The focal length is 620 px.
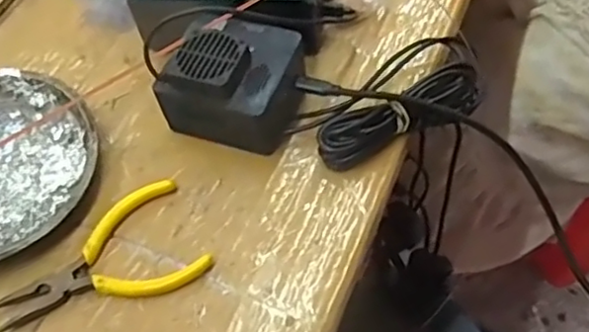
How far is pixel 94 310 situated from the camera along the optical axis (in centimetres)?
35.5

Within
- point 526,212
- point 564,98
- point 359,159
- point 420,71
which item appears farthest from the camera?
point 526,212

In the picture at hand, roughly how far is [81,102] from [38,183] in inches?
2.37

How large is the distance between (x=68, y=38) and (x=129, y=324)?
240 millimetres

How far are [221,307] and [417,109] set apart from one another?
0.17 metres

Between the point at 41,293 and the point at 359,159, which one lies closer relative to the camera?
the point at 41,293

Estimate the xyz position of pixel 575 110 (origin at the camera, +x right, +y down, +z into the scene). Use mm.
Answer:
(302, -60, 661)

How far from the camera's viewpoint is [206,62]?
1.226 ft

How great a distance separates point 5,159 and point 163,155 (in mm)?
107

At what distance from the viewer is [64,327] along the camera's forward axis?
0.35 metres

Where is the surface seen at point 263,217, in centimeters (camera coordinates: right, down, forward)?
(-1.9, 3.2, 38.0)

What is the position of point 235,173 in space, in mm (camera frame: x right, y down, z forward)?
(-38, 5, 400)

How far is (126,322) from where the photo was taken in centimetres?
35.1

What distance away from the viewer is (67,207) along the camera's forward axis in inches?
15.19

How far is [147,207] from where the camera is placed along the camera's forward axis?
0.39m

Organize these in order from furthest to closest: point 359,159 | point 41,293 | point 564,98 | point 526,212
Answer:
1. point 526,212
2. point 564,98
3. point 359,159
4. point 41,293

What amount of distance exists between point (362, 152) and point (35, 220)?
21.1cm

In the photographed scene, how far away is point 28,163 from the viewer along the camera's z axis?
41.2 cm

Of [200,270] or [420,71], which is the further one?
[420,71]

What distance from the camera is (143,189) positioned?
1.261 feet

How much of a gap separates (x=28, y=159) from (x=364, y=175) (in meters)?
0.22

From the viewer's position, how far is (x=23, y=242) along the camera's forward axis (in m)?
0.37

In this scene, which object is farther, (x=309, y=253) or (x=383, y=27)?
(x=383, y=27)
